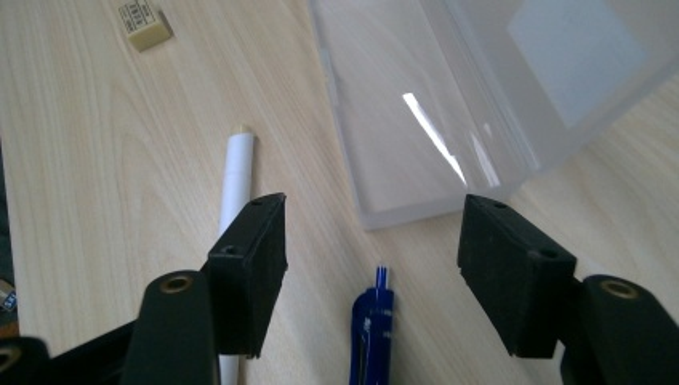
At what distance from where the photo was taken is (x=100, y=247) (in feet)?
0.548

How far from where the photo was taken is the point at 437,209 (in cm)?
15.8

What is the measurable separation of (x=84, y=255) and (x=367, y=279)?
136 millimetres

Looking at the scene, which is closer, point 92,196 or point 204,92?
point 92,196

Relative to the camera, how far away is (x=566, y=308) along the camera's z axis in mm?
70

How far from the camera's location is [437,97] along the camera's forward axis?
183 millimetres

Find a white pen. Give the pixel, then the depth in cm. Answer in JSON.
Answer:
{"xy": [236, 180], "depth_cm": 16.3}

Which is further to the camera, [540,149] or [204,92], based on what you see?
[204,92]

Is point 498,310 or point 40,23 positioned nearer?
point 498,310

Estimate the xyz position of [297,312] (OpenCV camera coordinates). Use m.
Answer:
(-0.018, 0.050, 0.146)

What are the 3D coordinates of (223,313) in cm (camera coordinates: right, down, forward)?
(-2.4, 2.5, 7.1)

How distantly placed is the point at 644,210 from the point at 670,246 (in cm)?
1.6

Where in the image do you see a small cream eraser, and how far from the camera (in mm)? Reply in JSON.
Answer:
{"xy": [144, 24], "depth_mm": 212}

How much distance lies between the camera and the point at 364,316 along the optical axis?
13.4 centimetres

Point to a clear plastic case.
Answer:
[449, 97]

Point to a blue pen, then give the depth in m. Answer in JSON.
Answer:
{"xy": [370, 332], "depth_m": 0.131}

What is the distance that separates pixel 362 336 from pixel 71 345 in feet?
0.414

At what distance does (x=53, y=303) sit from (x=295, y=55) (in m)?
0.175

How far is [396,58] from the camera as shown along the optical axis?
19.7cm

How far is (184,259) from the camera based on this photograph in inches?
6.32

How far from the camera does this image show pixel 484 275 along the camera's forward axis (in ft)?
0.286
